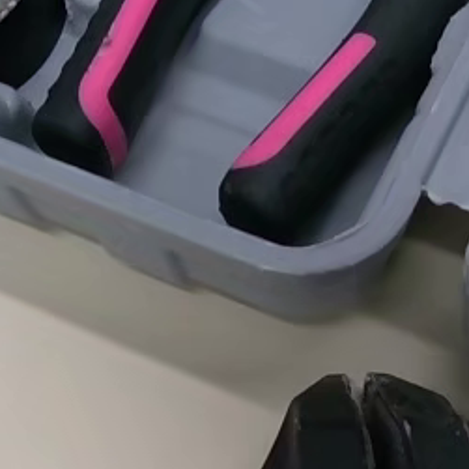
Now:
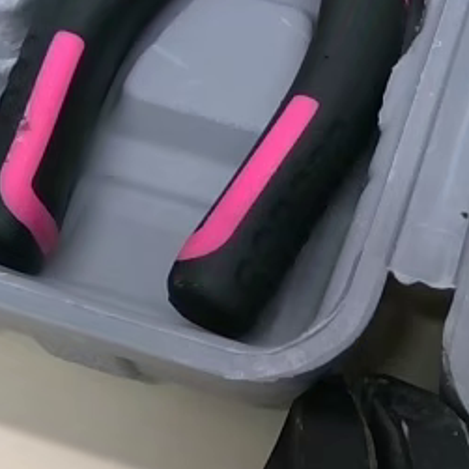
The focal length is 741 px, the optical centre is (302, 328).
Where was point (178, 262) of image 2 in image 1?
[230, 171]
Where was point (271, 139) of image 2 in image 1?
[328, 70]
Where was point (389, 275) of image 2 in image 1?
[423, 193]
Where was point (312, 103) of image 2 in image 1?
[370, 41]
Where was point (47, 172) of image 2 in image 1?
[123, 87]
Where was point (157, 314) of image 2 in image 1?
[207, 224]
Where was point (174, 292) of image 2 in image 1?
[224, 199]
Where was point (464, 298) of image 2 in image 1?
out of view
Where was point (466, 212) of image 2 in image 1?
out of view
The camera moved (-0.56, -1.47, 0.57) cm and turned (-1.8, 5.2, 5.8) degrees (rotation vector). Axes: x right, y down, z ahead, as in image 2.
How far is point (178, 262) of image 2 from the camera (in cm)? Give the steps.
In image 1: (230, 171)
Lens distortion: small
Corrected for the turn = (230, 171) rotated by (1.8, -5.2, -5.8) degrees = (144, 156)
Disparity in y = 156 - 262 = -106 px
Pixels from centre = 156 - 328 = -172 px
Depth = (focal length · move down - pixels from centre · move ahead) / disparity = (741 · (-1.47) - (-172) · 0.57) / (-106) = (-1089.27 - (-98.04)) / (-106) = -991.23 / (-106) = 9.4 cm
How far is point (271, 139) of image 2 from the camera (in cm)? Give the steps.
In image 1: (328, 70)
Lens distortion: small
Corrected for the turn = (328, 70) rotated by (1.8, -5.2, -5.8) degrees = (233, 45)
Disparity in y = 45 - 139 = -94 px
Pixels from centre = 45 - 328 = -283 px
Depth = (focal length · move down - pixels from centre · move ahead) / disparity = (741 · (-1.47) - (-283) · 0.57) / (-94) = (-1089.27 - (-161.31)) / (-94) = -927.96 / (-94) = 9.9 cm
